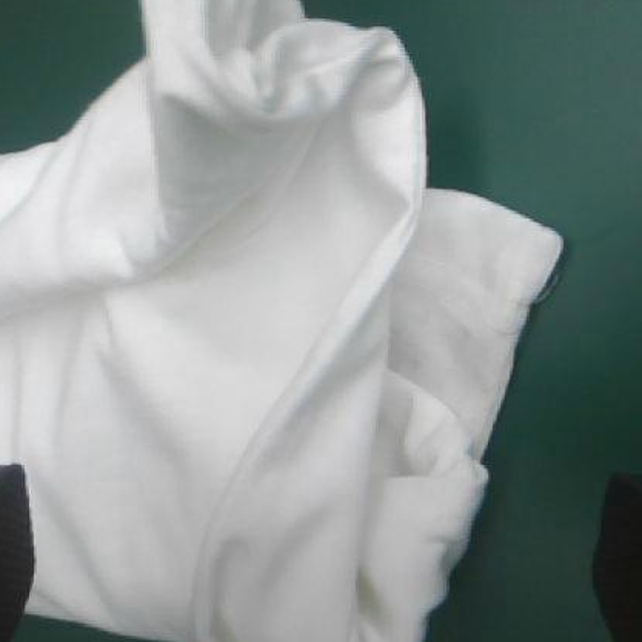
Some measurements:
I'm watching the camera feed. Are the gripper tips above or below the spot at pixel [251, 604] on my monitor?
above
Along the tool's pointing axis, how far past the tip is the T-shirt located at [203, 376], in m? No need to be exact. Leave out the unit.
0.06
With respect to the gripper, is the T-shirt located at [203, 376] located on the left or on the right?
left
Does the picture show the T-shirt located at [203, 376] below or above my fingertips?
above
